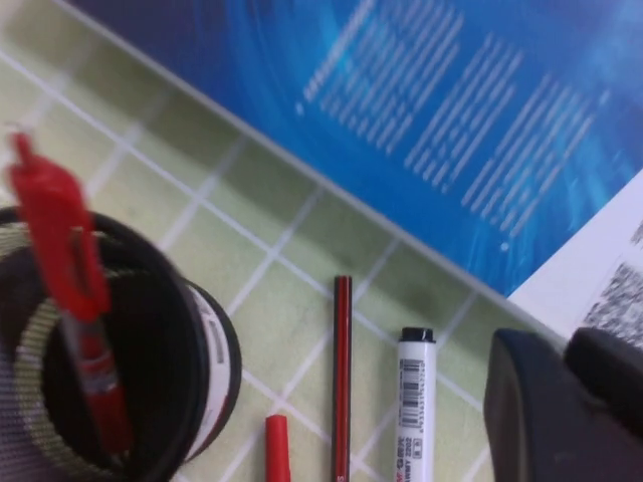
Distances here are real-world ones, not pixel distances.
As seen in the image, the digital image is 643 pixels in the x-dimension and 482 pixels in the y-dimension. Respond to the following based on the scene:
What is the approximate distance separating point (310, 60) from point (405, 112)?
41mm

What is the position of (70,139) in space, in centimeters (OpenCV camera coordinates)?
(-10.6, -4.8, 26.7)

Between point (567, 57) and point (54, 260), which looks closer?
point (54, 260)

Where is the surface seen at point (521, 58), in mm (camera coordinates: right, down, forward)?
(77, -71, 229)

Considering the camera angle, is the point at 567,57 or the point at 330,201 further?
the point at 330,201

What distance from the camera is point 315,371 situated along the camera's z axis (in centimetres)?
25.3

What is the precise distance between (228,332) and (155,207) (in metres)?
0.066

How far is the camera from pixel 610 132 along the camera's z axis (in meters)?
0.226

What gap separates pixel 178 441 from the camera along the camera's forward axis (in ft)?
0.522

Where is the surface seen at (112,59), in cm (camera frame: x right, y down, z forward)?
(-9.0, -8.4, 27.1)

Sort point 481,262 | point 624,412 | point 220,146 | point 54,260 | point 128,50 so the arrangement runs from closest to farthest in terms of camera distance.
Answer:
1. point 624,412
2. point 54,260
3. point 481,262
4. point 128,50
5. point 220,146

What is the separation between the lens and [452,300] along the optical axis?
25.6 centimetres

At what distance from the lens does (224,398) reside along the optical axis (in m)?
0.224

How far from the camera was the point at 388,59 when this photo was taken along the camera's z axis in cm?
23.0

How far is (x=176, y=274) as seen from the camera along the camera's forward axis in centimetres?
16.3

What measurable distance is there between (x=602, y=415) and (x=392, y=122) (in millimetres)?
163

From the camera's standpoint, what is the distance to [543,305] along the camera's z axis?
0.727ft

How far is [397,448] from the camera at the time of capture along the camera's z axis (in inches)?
9.59

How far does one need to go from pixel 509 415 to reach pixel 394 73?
0.529 ft

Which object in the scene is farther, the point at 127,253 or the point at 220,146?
the point at 220,146

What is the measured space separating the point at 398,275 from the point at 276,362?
2.47 inches

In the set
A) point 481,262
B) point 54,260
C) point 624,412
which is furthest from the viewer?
point 481,262

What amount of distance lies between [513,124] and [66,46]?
0.193m
